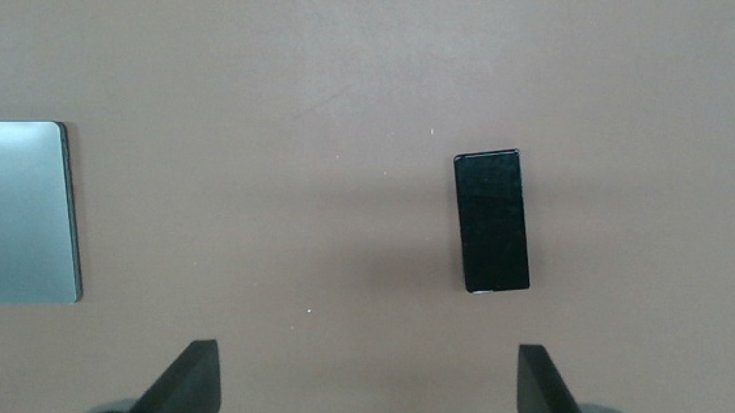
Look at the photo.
[INFO] vertical aim offset for the black phone, gripper frame: 0.003 meters up
[INFO] the black phone camera distance: 0.554 meters
[INFO] fingertip-to-black phone lateral offset: 0.104 meters to the right
